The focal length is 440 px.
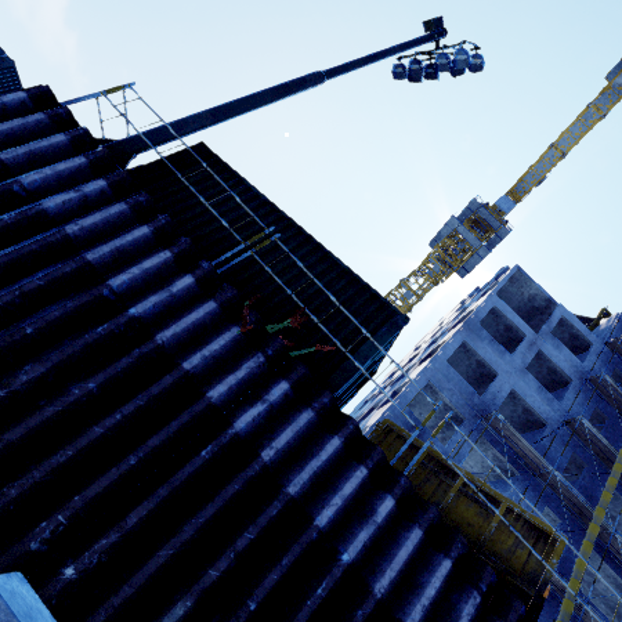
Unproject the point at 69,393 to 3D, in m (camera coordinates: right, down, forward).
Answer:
(-2.71, 0.91, 5.39)

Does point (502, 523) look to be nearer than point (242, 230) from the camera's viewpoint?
Yes

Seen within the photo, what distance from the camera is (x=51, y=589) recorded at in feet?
15.2

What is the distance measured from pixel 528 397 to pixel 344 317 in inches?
888

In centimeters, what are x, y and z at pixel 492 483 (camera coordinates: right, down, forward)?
(1114, 1039, 2661)

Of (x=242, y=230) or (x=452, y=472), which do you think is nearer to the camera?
(x=452, y=472)

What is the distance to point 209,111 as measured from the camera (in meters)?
8.85

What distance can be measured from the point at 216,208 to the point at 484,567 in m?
7.54

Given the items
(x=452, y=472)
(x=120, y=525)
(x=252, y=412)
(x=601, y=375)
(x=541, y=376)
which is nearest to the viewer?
(x=120, y=525)

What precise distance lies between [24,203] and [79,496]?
13.1 ft

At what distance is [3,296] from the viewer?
568 cm

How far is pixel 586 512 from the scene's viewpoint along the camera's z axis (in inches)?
883

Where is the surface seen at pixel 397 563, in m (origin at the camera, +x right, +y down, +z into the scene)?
(1.06, 3.00, 5.42)

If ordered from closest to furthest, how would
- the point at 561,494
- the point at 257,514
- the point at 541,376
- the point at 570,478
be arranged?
the point at 257,514, the point at 561,494, the point at 570,478, the point at 541,376

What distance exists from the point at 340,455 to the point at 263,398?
1.26 m

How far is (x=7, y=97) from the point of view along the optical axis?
6934 millimetres

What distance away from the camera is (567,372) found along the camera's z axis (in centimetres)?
2760

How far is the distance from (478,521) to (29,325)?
724 cm

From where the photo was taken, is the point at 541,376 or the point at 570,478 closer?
the point at 570,478

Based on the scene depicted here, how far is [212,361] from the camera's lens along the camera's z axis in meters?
6.02

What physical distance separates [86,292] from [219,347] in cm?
180

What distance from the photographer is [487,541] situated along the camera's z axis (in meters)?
7.13

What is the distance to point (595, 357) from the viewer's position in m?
28.8
